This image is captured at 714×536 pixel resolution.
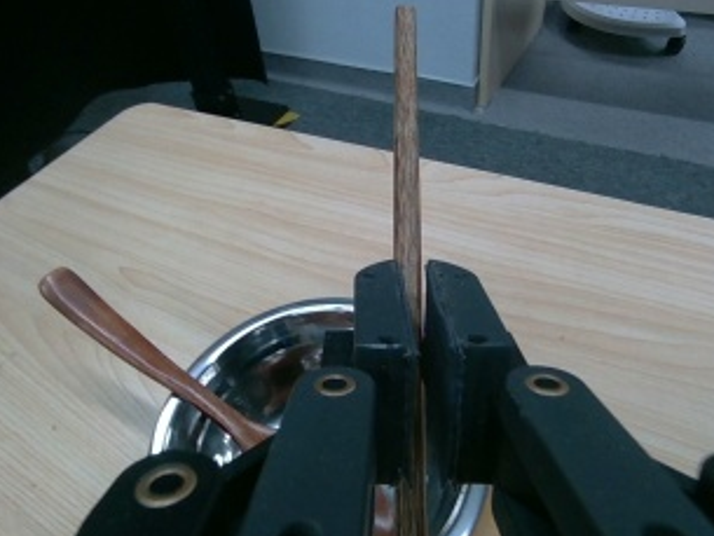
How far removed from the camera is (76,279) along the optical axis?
22.3 cm

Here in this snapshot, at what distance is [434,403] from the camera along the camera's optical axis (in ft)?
0.29

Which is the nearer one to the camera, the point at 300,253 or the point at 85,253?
the point at 300,253

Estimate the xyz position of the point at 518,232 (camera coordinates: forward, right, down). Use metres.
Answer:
(0.330, 0.106, -0.023)

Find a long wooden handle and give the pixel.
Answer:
(408,132)

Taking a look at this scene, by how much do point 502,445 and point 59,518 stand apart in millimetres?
247

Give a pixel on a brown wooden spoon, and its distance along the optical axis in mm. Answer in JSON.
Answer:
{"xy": [125, 335], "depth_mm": 220}

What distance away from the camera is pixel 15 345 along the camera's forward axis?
315 mm

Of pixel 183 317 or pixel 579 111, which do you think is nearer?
pixel 183 317

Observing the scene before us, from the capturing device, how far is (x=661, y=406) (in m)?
0.24

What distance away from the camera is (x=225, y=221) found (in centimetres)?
37.1

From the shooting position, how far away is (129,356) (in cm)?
21.7

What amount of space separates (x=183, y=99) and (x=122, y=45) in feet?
0.81

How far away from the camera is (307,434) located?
0.203 feet

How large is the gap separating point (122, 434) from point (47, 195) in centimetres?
24.9

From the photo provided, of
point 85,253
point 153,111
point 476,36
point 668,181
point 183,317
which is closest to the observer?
point 183,317

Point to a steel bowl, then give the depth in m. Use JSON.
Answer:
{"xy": [261, 366], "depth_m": 0.242}

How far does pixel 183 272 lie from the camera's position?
34.0 cm

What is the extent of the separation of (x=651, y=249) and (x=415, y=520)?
289mm

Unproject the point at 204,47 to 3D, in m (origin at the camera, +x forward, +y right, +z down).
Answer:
(1.324, -0.394, -0.570)
